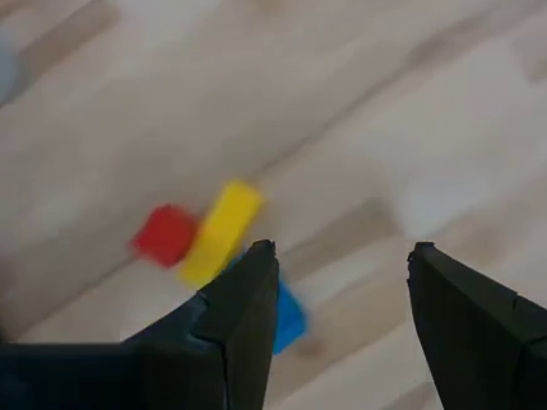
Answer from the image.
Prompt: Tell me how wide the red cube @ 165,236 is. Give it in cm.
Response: ~3.1 cm

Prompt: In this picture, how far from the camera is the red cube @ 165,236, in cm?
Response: ~25.9 cm

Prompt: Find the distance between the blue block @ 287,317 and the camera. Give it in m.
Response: ~0.268 m

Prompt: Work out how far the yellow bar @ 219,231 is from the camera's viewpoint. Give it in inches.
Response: ~10.7 in

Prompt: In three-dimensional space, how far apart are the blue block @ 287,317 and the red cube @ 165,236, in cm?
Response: ~9.4 cm

